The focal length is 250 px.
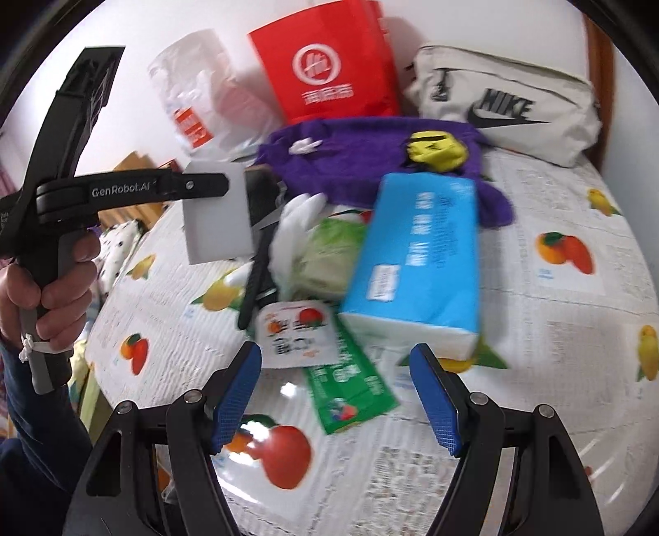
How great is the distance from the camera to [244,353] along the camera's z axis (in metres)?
0.093

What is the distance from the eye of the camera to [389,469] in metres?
0.137

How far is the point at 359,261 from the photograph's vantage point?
17.9cm

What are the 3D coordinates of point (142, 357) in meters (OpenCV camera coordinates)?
(-0.253, 0.101, 0.252)

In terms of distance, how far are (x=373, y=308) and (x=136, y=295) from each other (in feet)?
1.307

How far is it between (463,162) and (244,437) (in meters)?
0.371

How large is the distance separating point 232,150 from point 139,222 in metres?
0.936

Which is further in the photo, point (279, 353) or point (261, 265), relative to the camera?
point (261, 265)

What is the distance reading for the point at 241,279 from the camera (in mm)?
252

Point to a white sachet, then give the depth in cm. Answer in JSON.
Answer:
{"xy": [295, 334], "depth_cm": 19.9}

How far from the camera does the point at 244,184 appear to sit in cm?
19.2

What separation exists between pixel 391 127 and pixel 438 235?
314 millimetres

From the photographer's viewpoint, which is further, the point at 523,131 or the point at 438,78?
the point at 438,78

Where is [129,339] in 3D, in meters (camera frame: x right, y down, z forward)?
(-0.303, 0.087, 0.277)

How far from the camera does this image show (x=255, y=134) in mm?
446

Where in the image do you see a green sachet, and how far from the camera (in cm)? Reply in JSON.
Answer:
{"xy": [350, 392], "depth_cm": 17.3}

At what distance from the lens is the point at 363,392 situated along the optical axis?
171 mm

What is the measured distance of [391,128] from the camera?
1.237ft
